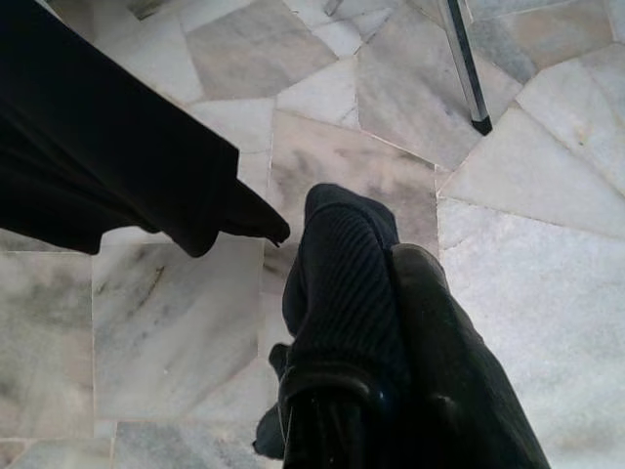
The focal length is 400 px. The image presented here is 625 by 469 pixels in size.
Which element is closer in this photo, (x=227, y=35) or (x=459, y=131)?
(x=459, y=131)

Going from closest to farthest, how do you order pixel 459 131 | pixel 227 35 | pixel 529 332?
pixel 529 332, pixel 459 131, pixel 227 35

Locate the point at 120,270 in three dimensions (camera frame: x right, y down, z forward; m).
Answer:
(-0.382, 0.080, 0.773)

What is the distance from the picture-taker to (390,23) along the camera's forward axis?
33.68 inches

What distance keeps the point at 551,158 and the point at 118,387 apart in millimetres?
897

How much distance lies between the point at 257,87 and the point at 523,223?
0.601 metres

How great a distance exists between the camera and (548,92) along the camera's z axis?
0.762 meters

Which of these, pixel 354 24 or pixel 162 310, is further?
pixel 354 24

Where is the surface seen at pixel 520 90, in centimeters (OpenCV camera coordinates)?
(40.8, -27.5, 77.0)

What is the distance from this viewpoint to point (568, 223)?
68.4 centimetres

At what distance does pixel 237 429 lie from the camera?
0.659m

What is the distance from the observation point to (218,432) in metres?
0.662

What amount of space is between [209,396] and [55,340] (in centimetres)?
33.3

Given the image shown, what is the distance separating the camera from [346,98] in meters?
0.814

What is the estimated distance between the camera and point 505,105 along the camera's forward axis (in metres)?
0.764

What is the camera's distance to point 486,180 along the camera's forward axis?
72.2 cm

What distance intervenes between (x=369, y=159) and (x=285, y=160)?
16.8 cm

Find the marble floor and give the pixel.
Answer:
(177, 323)
